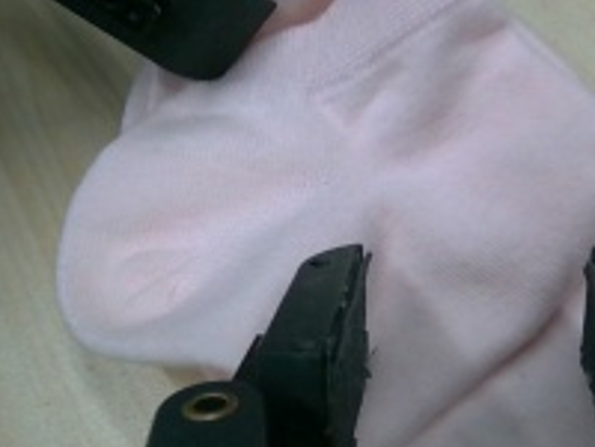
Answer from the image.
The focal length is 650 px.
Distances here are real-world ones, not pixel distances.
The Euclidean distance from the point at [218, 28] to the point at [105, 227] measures four centimetres.
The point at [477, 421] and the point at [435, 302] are two centimetres apart.
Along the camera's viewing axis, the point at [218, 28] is thirteen centimetres out.
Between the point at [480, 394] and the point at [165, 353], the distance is five centimetres.
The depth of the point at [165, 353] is eleven centimetres.
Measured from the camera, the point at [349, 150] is eleven centimetres away.
